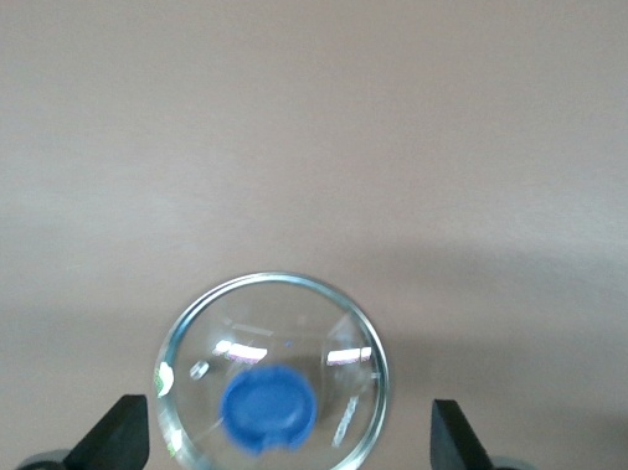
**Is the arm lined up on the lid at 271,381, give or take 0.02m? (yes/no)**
No.

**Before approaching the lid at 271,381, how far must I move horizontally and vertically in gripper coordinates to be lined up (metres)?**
0.022m to the left / 0.038m down.

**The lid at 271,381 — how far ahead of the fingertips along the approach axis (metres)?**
0.142m.

